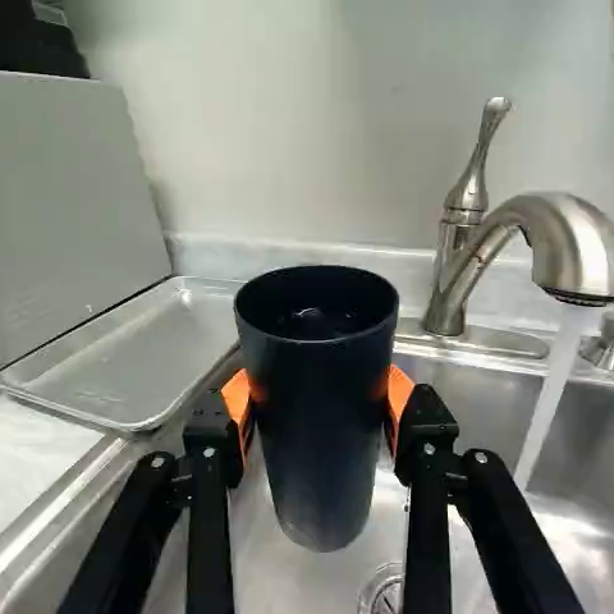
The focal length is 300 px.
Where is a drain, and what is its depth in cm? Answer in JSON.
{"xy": [380, 590], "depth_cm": 35.8}
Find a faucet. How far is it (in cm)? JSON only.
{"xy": [585, 255], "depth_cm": 16.5}
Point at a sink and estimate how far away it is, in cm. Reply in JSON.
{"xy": [476, 397], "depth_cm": 39.2}
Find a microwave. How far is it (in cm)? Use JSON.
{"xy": [23, 216], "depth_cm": 33.9}
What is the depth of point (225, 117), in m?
0.470
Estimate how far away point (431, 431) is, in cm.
12.6
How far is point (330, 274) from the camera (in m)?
0.176
